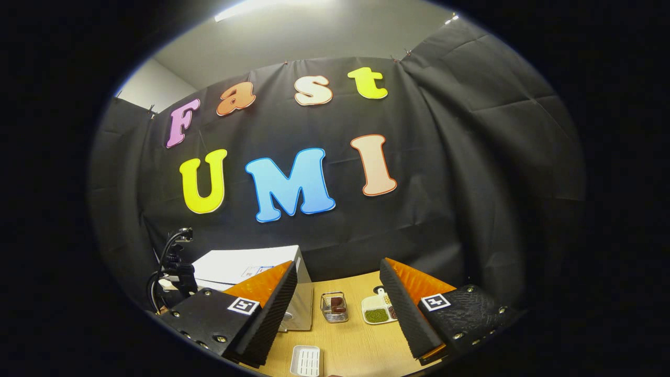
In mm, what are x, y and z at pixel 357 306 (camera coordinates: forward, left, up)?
(441, -75, -440)

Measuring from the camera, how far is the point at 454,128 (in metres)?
0.572

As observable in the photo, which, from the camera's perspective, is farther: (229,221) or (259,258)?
(229,221)

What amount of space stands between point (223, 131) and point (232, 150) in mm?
133

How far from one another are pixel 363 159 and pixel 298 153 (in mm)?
277

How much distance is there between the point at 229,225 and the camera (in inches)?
24.33

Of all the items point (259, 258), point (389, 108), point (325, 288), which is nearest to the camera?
point (259, 258)

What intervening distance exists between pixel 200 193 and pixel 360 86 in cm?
100.5

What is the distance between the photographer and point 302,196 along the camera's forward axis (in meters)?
0.672

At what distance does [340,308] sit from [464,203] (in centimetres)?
67.6

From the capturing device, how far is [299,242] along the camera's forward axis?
658mm

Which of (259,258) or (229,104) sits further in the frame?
(229,104)

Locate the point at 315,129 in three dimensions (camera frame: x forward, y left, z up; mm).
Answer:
(682, 87, 309)

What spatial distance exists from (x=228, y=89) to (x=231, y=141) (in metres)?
0.411

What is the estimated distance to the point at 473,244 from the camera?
0.524 metres

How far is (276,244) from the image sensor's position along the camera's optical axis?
647 millimetres

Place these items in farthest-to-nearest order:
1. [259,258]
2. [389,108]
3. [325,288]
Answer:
[389,108]
[325,288]
[259,258]

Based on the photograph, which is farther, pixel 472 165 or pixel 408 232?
pixel 408 232

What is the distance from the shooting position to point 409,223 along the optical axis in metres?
0.702

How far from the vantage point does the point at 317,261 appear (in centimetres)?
65.6

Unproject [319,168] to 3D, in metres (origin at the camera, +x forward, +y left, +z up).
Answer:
(0.680, 0.067, 0.108)

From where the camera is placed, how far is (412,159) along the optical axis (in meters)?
0.714

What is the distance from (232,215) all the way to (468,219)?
1.039 meters
